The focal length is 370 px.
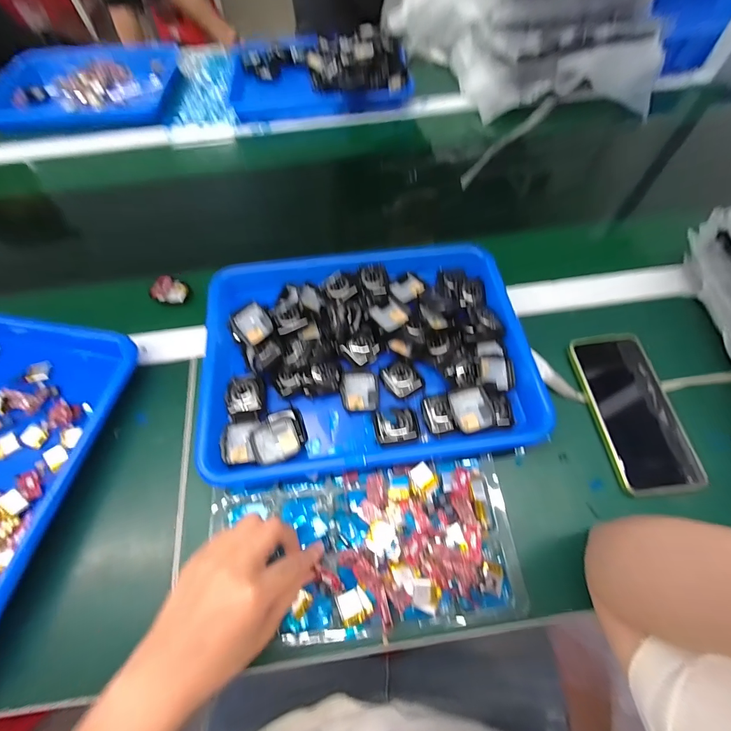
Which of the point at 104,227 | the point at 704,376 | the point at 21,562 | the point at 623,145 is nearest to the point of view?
the point at 21,562

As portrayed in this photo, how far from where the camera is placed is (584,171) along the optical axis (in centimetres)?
81.7

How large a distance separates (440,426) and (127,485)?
0.990 ft

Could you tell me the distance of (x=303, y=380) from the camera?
0.355 meters

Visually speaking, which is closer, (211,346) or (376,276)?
(211,346)

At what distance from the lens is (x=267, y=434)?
338mm

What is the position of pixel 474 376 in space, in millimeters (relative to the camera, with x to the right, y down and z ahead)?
(106, 10, 356)

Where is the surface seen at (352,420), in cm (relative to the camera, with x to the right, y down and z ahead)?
(-1.3, 5.4, 36.0)

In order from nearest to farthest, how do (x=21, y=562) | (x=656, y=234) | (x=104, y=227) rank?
(x=21, y=562) < (x=656, y=234) < (x=104, y=227)

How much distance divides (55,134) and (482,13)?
75.8 cm

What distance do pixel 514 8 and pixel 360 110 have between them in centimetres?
27.4

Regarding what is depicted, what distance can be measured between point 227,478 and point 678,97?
3.105ft

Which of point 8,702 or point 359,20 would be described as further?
point 359,20

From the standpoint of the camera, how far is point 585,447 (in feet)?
1.156

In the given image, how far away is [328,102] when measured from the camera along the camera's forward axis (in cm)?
63.2

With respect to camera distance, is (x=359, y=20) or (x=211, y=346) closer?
(x=211, y=346)

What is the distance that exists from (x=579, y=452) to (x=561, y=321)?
0.154 meters

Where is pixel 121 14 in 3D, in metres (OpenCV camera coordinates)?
(-1.201, -1.729, 1.805)

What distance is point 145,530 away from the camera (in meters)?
0.330

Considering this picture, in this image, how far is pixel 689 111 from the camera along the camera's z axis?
25.49 inches

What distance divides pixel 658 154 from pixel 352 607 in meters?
0.928

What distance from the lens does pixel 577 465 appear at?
0.348 meters

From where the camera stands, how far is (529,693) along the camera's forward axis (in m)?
0.400
